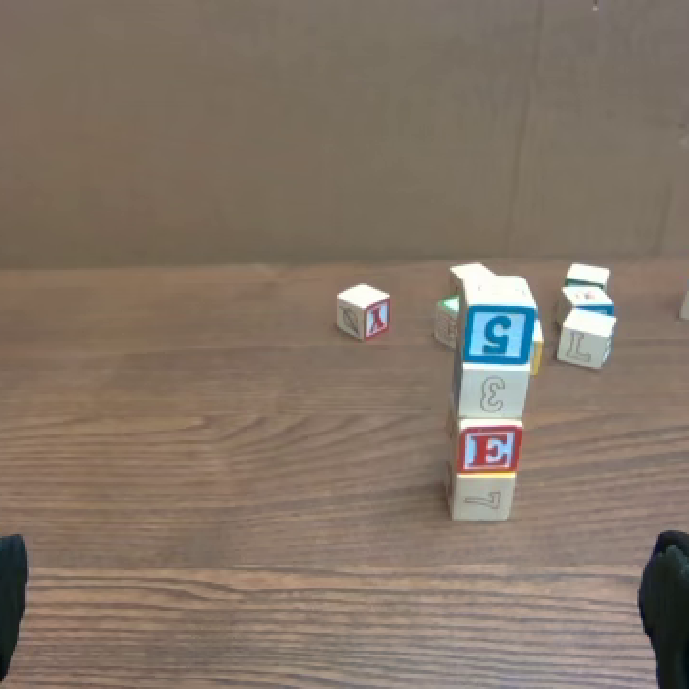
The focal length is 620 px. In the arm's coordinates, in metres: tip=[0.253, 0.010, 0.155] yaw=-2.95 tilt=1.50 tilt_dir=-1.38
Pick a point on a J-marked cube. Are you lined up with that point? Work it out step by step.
J-marked cube: pixel (360, 303)
Where the gripper would land if lowered vertically: below the image
Offset right in the image: about 0.036 m
Offset up in the image: about 0.359 m
Image right, in the arm's axes = (cos(yaw), sin(yaw)) = (cos(-2.95), sin(-2.95)) = (-0.982, -0.190)
Image up, in the arm's axes = (-sin(yaw), cos(yaw)) = (0.190, -0.982)
Move = offset right * image right + offset up * image up = 0.036 * (-0.982, -0.190) + 0.359 * (0.190, -0.982) = (0.033, -0.359) m
New position = tip + move = (0.253, 0.010) + (0.033, -0.359) = (0.286, -0.349) m
Distance to move = sqrt(0.033^2 + (-0.359)^2) = 0.361 m
Lined up (within 0.02 m)? 0.361 >= 0.02, so no
